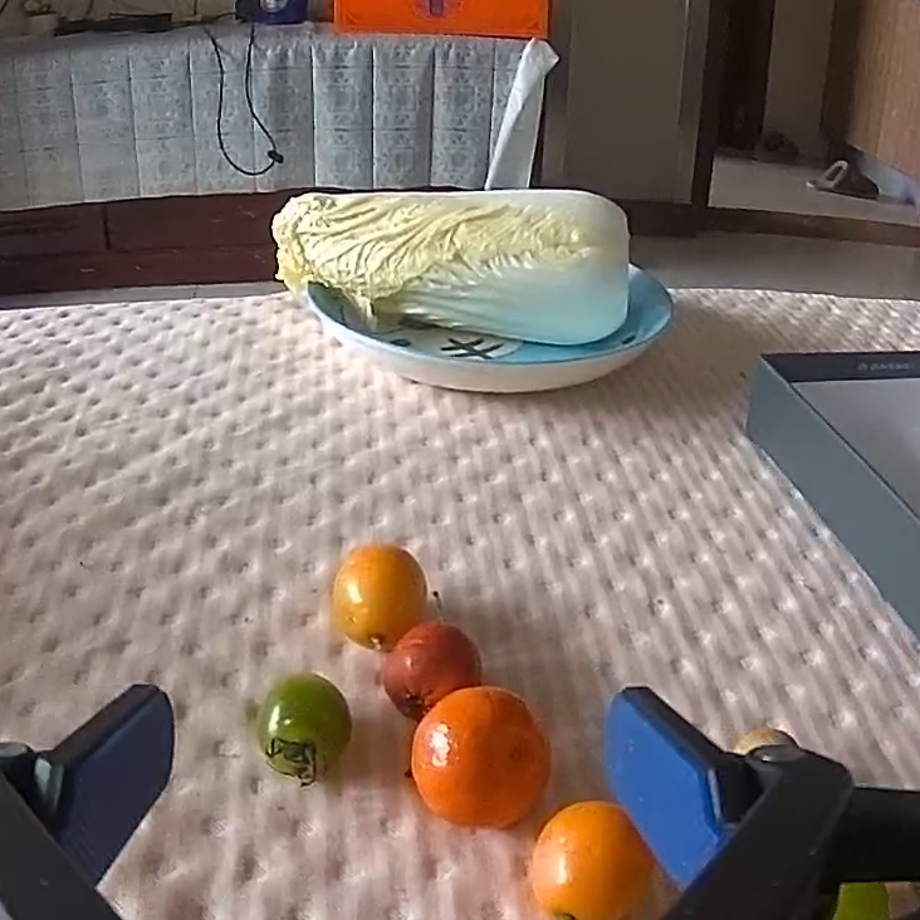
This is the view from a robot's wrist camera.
Question: If the small orange at 481,749 and the cabbage were towed in a line straight toward the camera, would the cabbage be in front?
Answer: No.

Question: Looking from the camera, where would a wedge on the cabbage stop it from drifting sideways into the green tomato-like fruit at 301,720, left or right?
Answer: Left.

Question: When sorting by increasing size, is it an error if the small orange at 481,749 comes earlier than the cabbage?
Answer: No.

Question: Which side of the green tomato-like fruit at 301,720 is the midpoint between the green tomato-like fruit at 301,720 and the small orange at 481,749, left or right?
Answer: Right.

Question: Should the robot plan a wider path for the small orange at 481,749 than for the cabbage?
Answer: No.

Question: To make 'the cabbage is ___ the camera than the small orange at 481,749' false, which would you put in the blank, farther from or closer to?
Answer: Closer to.

